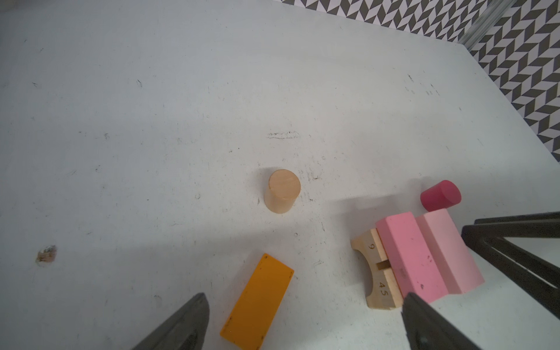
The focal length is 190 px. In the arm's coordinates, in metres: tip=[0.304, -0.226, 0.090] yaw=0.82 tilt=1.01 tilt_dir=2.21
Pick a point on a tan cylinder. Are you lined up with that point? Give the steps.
Tan cylinder: pixel (281, 191)
Going straight down, the gripper lands at: (278, 308)
Error right in the picture ≈ -0.004 m
Error up in the picture ≈ 0.082 m
Picture right, in the arm's axes = (cos(yaw), sin(yaw)) = (cos(0.82), sin(0.82)) = (0.682, 0.731)
Picture up, in the arm's axes = (-sin(yaw), cos(yaw)) = (-0.731, 0.682)
Move = error right * picture right + error up * picture up = -0.004 * (0.682, 0.731) + 0.082 * (-0.731, 0.682) = (-0.063, 0.053) m
New position = tip + move = (0.304, -0.226) + (-0.063, 0.053) = (0.241, -0.173) m
Length of the move = sqrt((-0.063)^2 + 0.053^2) = 0.082 m
Lined up (within 0.02 m)? 0.082 >= 0.02, so no
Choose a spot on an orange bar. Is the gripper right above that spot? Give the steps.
Orange bar: pixel (257, 301)
Going straight down, the gripper lands at: (278, 308)
Error right in the picture ≈ -0.016 m
Error up in the picture ≈ 0.004 m
Picture right, in the arm's axes = (cos(yaw), sin(yaw)) = (cos(0.82), sin(0.82)) = (0.682, 0.731)
Picture up, in the arm's axes = (-sin(yaw), cos(yaw)) = (-0.731, 0.682)
Move = error right * picture right + error up * picture up = -0.016 * (0.682, 0.731) + 0.004 * (-0.731, 0.682) = (-0.014, -0.009) m
New position = tip + move = (0.304, -0.226) + (-0.014, -0.009) = (0.290, -0.235) m
Length of the move = sqrt((-0.014)^2 + (-0.009)^2) = 0.017 m
Lined up (within 0.02 m)? 0.017 < 0.02, so yes
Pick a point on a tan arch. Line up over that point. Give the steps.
Tan arch: pixel (377, 273)
Going straight down, the gripper lands at: (278, 308)
Error right in the picture ≈ 0.079 m
Error up in the picture ≈ 0.024 m
Picture right, in the arm's axes = (cos(yaw), sin(yaw)) = (cos(0.82), sin(0.82)) = (0.682, 0.731)
Picture up, in the arm's axes = (-sin(yaw), cos(yaw)) = (-0.731, 0.682)
Move = error right * picture right + error up * picture up = 0.079 * (0.682, 0.731) + 0.024 * (-0.731, 0.682) = (0.036, 0.074) m
New position = tip + move = (0.304, -0.226) + (0.036, 0.074) = (0.340, -0.152) m
Length of the move = sqrt(0.036^2 + 0.074^2) = 0.082 m
Lined up before moving (within 0.02 m)? 0.082 >= 0.02, so no
